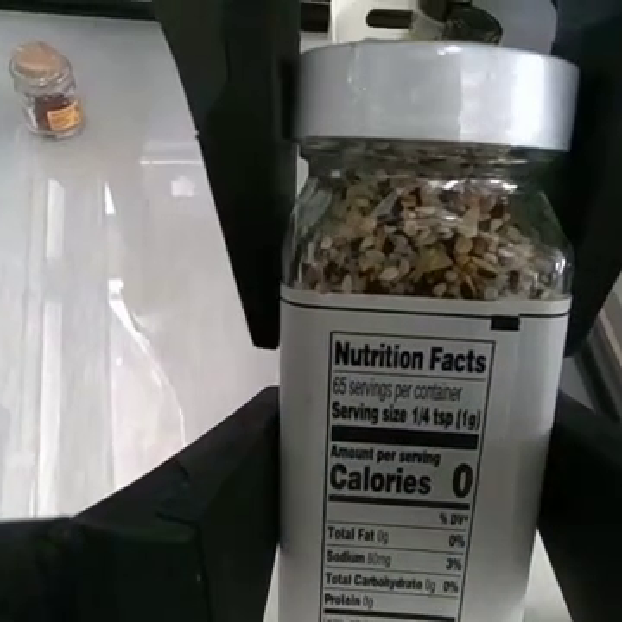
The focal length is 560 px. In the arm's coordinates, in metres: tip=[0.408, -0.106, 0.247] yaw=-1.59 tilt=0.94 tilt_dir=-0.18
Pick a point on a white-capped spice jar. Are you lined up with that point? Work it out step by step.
White-capped spice jar: at (424, 260)
Going straight down, the gripper lands at: (412, 408)
Gap right in the image: about -0.010 m, ignoring height (the point only appears right of the landing spot because of the viewpoint)
Gap up in the image: about 0.005 m
Image right, in the arm's axes = (cos(yaw), sin(yaw)) = (cos(-1.59), sin(-1.59)) = (-0.019, -1.000)
Image up, in the arm's axes = (-sin(yaw), cos(yaw)) = (1.000, -0.019)
Move = gap right * image right + gap up * image up = -0.010 * (-0.019, -1.000) + 0.005 * (1.000, -0.019) = (0.005, 0.010) m
Target = tip + move = (0.408, -0.106) + (0.005, 0.010) = (0.413, -0.096) m
Distance to move = sqrt(0.005^2 + 0.010^2) = 0.011 m
Lined up (within 0.02 m)? 0.011 < 0.02, so yes
